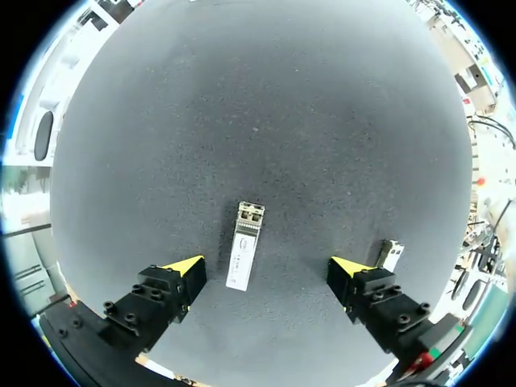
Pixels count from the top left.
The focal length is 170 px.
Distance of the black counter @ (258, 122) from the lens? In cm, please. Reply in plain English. In this image, the depth of the black counter @ (258, 122) is roughly 9.9 cm.
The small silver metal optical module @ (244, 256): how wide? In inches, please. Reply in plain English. The width of the small silver metal optical module @ (244, 256) is 0.5 in.
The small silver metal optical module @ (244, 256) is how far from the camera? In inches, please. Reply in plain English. The camera is separated from the small silver metal optical module @ (244, 256) by 3.6 in.
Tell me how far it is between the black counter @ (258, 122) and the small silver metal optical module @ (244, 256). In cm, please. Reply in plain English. Measured point to point, the black counter @ (258, 122) and the small silver metal optical module @ (244, 256) are 8.1 cm apart.
